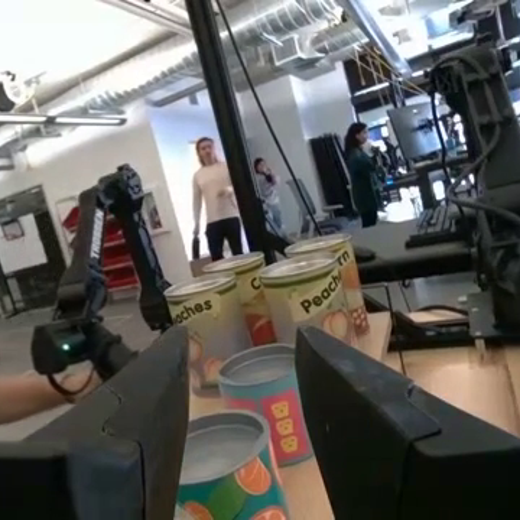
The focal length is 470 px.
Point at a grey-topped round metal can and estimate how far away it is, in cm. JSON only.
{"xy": [302, 280], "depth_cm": 36.5}
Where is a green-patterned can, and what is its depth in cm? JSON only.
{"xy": [228, 478], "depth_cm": 20.0}
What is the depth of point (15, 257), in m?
5.256
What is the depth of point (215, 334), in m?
0.404
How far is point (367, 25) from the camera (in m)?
4.652
